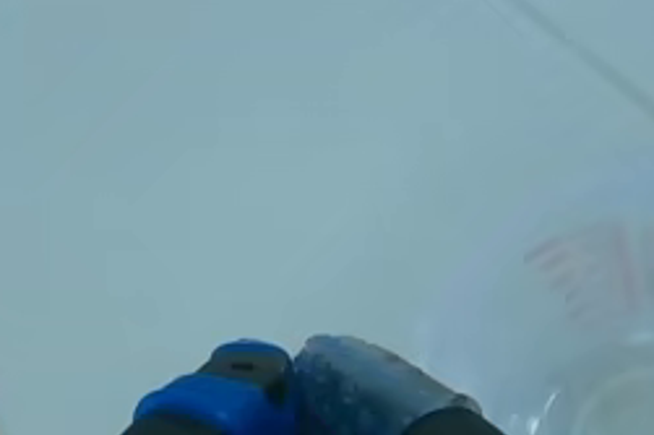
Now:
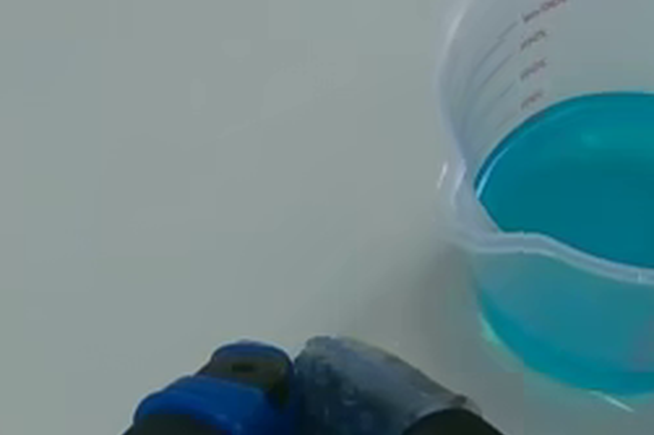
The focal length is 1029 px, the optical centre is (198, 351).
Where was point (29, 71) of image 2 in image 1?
out of view
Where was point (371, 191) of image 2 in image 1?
out of view
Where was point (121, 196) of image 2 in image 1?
out of view
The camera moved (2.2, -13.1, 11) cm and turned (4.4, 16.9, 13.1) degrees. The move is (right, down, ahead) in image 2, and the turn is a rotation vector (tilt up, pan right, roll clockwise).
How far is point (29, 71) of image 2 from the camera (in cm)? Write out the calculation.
Same point in image 1: out of view, so can't triangulate
Estimated depth ≈ 35.2 cm
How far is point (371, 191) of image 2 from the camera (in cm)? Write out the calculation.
Same point in image 1: out of view, so can't triangulate
Estimated depth ≈ 30.6 cm
